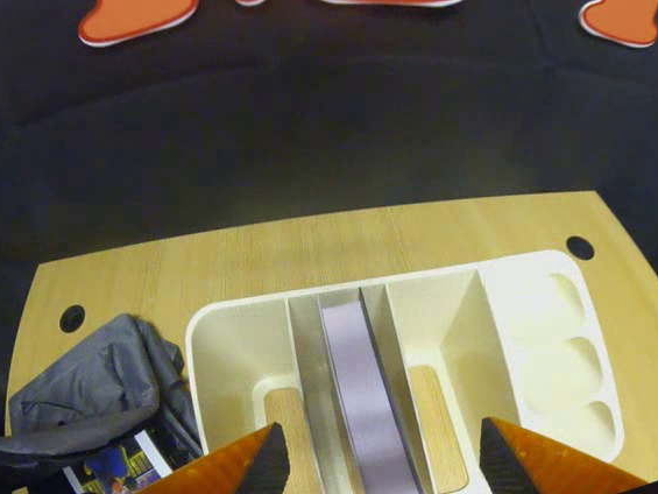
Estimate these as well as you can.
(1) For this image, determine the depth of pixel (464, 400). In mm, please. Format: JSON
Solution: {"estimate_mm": 368}
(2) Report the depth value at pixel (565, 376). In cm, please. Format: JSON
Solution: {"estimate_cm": 26.3}
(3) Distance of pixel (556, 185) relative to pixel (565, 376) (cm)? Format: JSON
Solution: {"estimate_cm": 47.8}
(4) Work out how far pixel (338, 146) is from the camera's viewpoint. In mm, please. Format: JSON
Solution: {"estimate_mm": 453}
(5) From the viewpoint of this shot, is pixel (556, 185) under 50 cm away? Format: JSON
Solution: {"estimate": false}
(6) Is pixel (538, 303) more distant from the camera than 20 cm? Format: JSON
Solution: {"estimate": true}
